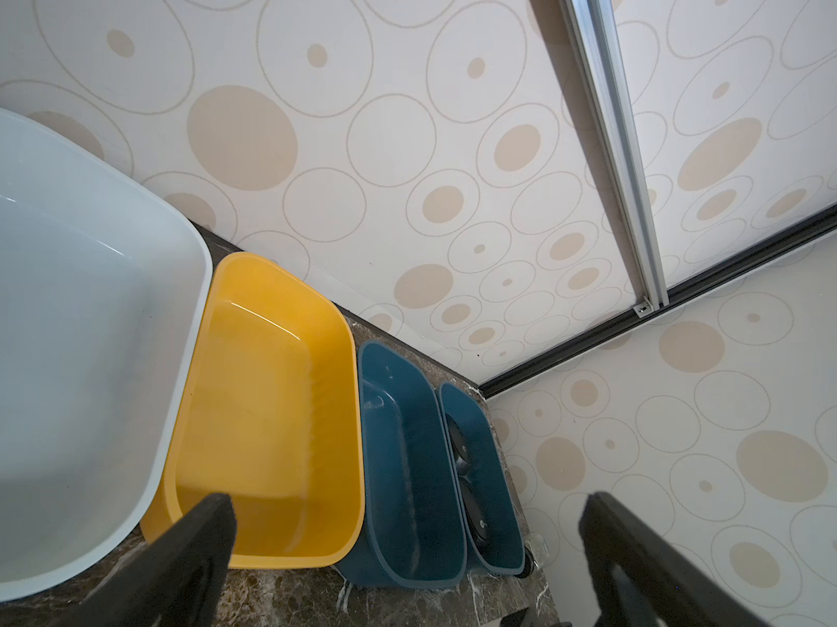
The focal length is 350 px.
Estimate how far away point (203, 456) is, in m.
0.275
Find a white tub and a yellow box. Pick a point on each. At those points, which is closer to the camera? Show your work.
White tub: pixel (58, 268), depth ≈ 25.7 cm
Yellow box: pixel (268, 423), depth ≈ 33.6 cm
Compare the depths: 25.7 < 33.6
Answer: white tub
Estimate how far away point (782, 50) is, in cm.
40.0
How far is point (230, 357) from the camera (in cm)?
33.6
